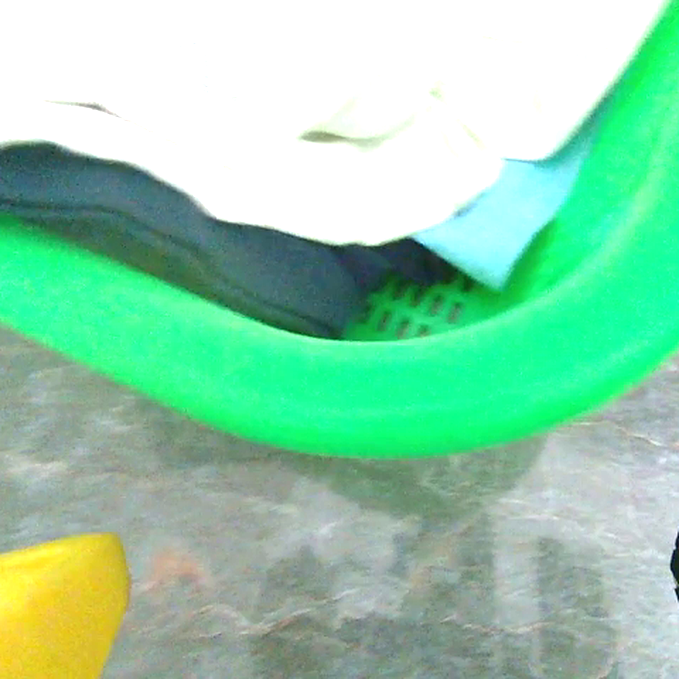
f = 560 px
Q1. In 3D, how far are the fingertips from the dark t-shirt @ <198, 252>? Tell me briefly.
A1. Around 6.2 centimetres to the dark t-shirt @ <198, 252>.

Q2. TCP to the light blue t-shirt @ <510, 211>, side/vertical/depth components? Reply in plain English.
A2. Should be 3.3 centimetres to the right, 3.4 centimetres up and 10.0 centimetres forward.

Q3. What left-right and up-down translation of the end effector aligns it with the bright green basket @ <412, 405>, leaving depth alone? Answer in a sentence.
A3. Shift 0.2 centimetres to the right and 3.2 centimetres up.

